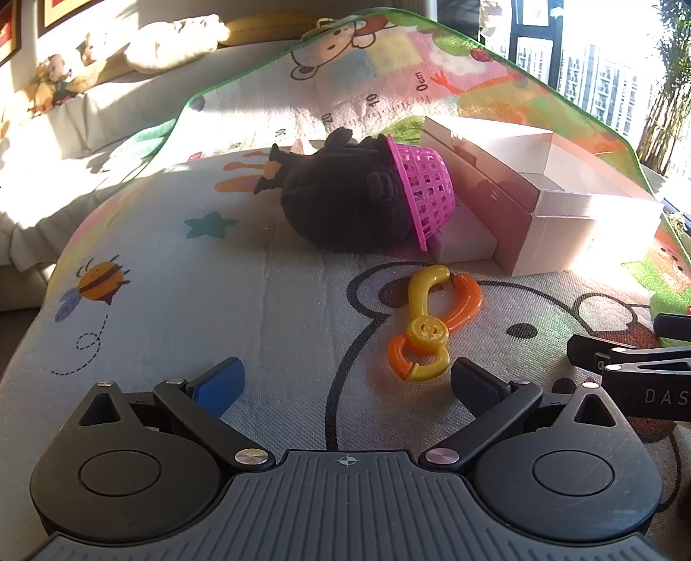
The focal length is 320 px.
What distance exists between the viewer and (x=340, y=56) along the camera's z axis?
1.904 feet

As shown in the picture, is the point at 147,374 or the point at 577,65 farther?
the point at 577,65

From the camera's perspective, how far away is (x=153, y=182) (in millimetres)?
345

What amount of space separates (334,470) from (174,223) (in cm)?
25.6

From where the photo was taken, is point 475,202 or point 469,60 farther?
point 469,60

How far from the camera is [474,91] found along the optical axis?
0.511 metres

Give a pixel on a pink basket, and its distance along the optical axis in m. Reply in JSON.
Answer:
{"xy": [426, 190], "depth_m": 0.178}

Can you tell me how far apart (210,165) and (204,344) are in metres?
0.286

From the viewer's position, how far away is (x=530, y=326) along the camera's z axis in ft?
0.583

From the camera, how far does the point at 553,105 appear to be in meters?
0.460

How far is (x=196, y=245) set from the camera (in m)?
0.227

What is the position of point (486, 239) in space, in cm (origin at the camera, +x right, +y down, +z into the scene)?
(10.1, -3.2, 21.6)

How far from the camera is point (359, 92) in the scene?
0.574 metres

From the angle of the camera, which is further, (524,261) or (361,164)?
(524,261)

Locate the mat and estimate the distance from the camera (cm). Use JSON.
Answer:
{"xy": [173, 276], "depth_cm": 19.9}

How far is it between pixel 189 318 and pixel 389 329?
11.6 centimetres

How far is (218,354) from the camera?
158 millimetres

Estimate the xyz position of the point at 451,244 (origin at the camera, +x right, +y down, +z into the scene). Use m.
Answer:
(0.072, -0.027, 0.213)

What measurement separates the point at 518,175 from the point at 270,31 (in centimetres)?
121.3
